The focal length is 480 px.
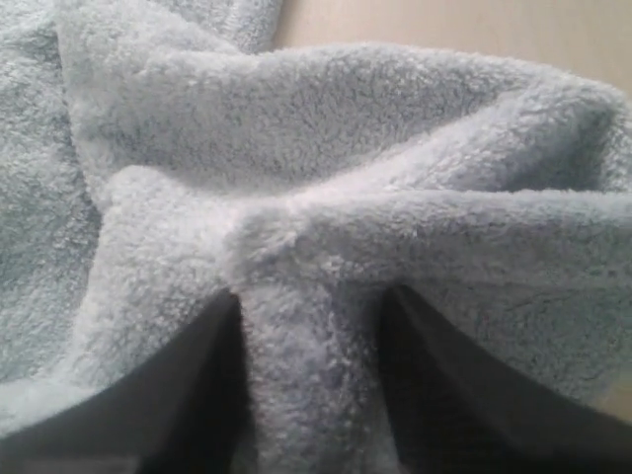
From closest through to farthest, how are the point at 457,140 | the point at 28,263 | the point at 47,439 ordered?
the point at 47,439 < the point at 457,140 < the point at 28,263

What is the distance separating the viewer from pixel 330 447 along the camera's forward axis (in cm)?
9.8

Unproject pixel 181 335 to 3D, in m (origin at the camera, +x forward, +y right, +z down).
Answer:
(0.091, -0.025, 0.022)

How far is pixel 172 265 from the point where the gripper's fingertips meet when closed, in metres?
0.042

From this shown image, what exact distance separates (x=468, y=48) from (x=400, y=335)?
141mm

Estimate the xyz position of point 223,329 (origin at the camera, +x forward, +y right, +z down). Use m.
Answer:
(0.093, -0.017, 0.022)

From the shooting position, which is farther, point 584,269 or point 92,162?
point 92,162

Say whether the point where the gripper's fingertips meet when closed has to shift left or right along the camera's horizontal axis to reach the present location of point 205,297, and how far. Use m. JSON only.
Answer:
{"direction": "left", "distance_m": 0.028}

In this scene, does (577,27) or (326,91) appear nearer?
(326,91)

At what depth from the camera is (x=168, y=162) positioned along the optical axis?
16.4 centimetres

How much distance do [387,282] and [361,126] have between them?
0.058 meters

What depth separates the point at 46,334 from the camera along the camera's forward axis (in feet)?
0.486

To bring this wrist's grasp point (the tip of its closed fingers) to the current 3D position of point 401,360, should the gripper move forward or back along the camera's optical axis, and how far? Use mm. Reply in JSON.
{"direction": "back", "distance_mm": 19}

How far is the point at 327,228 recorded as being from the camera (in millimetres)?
111

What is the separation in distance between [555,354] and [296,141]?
96 mm

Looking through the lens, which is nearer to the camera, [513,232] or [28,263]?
[513,232]

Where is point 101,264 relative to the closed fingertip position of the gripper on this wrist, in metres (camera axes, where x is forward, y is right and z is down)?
(0.012, -0.059, -0.019)

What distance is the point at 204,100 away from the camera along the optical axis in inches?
6.19

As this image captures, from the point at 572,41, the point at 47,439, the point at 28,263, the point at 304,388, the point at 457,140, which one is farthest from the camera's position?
the point at 572,41

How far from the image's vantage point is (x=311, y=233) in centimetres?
11.1

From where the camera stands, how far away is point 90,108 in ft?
0.565

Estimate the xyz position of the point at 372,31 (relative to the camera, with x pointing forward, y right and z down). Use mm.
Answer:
(210, 25, -79)

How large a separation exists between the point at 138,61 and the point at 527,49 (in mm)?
146

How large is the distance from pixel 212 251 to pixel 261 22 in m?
0.130

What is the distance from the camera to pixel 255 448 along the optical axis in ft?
0.325

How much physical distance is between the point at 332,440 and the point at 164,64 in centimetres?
12.5

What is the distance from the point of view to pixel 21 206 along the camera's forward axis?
0.165 meters
